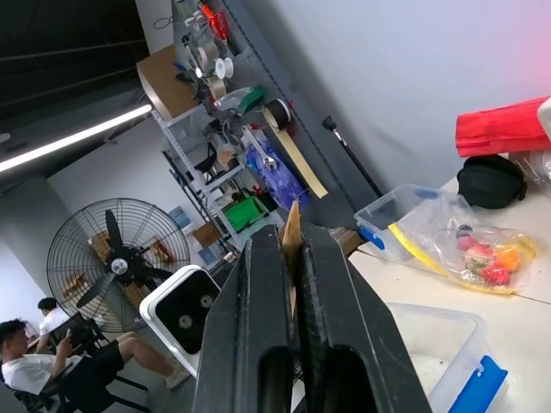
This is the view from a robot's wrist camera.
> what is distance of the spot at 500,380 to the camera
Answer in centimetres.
27.7 centimetres.
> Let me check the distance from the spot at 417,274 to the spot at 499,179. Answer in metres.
About 0.194 metres apart.
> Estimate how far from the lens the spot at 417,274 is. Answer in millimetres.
Close to 543 millimetres.
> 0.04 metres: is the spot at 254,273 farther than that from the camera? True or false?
True
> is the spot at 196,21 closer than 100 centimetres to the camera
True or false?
False
